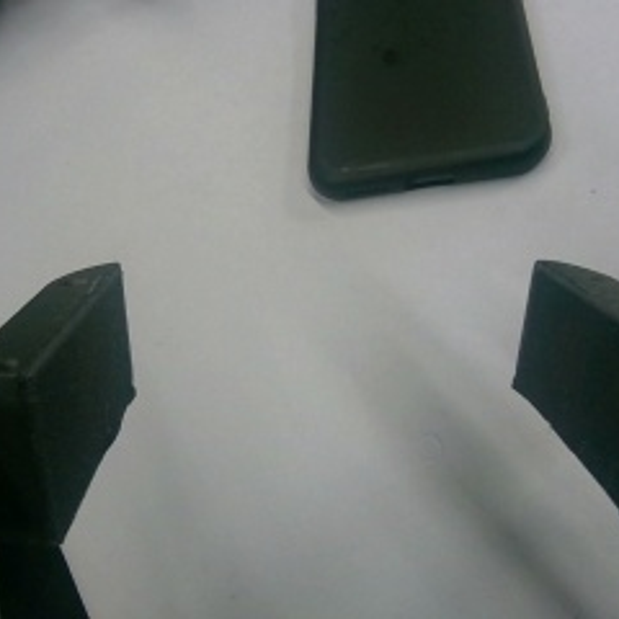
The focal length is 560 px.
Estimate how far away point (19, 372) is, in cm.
6.8
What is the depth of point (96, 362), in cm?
8.7
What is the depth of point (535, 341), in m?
0.101
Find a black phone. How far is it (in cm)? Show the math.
Position in the image: (429, 119)
Endpoints: (313, 99), (542, 99)
Size in pixels = 542 − 313 = 229 px
Actual size ≈ 7.8 cm
Distance = focal length × actual size / size in pixels = 560 × 7.8 / 229 = 19.1 cm
